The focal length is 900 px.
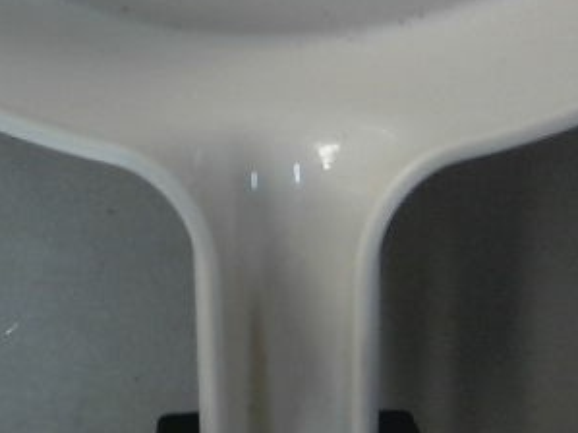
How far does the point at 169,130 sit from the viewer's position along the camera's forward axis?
163 mm

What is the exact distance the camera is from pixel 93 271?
0.234m

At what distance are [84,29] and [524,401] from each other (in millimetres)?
147

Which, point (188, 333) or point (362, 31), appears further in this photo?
point (188, 333)

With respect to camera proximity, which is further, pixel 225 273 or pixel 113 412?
pixel 113 412

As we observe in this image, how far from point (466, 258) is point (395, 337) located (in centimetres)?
2.8

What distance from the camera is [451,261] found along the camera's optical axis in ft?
0.767

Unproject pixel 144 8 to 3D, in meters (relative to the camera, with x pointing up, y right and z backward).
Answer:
(0.049, -0.034, -0.207)

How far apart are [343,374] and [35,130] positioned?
68 mm

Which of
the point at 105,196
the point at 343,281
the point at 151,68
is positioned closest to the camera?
the point at 343,281

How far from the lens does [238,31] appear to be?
0.209 meters

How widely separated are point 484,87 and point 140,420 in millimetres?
132

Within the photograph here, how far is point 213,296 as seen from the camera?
15.6cm

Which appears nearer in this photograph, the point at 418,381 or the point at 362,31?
the point at 362,31

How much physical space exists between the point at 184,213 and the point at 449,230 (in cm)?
9.5

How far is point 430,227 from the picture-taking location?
9.11 inches

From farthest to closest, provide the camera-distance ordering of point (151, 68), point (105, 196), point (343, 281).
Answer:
1. point (105, 196)
2. point (151, 68)
3. point (343, 281)

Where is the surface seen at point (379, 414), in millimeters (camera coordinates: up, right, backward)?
(-34, 16, -161)

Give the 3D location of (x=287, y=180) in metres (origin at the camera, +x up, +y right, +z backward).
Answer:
(0.007, 0.000, -0.165)

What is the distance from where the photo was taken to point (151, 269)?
0.767 feet

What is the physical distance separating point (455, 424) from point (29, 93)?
144 mm

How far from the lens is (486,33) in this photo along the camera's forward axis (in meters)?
0.193

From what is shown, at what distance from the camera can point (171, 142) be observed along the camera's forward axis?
16.1cm
